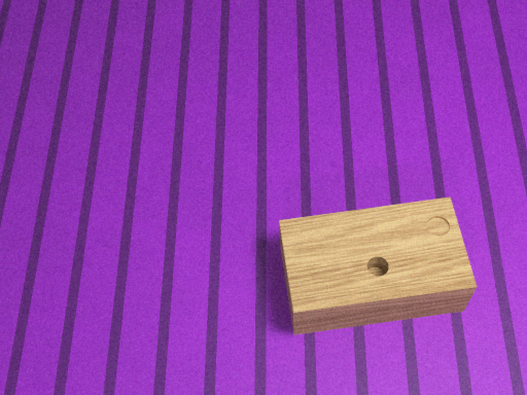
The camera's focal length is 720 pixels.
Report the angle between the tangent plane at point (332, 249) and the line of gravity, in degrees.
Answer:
approximately 90 degrees
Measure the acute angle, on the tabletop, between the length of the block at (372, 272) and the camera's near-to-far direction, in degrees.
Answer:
approximately 87 degrees
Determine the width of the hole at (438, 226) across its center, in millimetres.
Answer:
approximately 20 mm
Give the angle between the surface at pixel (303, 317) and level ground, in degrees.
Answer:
approximately 90 degrees
